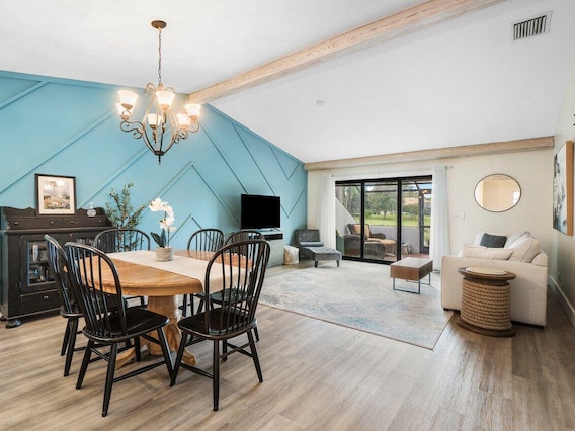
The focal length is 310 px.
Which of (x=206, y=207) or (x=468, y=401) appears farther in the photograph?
(x=206, y=207)

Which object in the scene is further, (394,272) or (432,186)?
(432,186)

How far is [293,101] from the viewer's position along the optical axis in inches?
194

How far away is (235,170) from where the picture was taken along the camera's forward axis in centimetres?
602

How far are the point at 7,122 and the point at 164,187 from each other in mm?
1941

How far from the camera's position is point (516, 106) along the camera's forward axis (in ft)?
14.1

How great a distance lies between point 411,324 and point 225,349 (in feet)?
6.61

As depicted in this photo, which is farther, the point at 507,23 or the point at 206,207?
the point at 206,207

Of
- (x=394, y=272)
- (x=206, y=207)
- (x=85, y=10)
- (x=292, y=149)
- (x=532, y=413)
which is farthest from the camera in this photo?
(x=292, y=149)

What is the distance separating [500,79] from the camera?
3737 mm

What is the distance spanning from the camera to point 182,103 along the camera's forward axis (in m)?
4.93

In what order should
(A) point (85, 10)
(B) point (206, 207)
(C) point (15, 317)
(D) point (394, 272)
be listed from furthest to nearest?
1. (B) point (206, 207)
2. (D) point (394, 272)
3. (C) point (15, 317)
4. (A) point (85, 10)

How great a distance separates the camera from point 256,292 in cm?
212

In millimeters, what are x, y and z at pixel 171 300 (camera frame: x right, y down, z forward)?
(-952, 702, 2555)

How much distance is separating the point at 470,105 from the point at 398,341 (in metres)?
3.43

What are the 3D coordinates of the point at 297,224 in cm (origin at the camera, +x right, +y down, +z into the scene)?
(24, 21, 779)

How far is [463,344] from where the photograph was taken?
288cm

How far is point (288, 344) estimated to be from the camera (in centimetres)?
285

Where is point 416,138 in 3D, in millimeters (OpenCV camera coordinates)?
(2307, -1385, 5614)

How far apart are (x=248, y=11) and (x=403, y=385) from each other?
126 inches

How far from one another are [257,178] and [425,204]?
3623 mm

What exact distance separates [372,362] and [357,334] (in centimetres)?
56

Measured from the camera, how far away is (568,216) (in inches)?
140
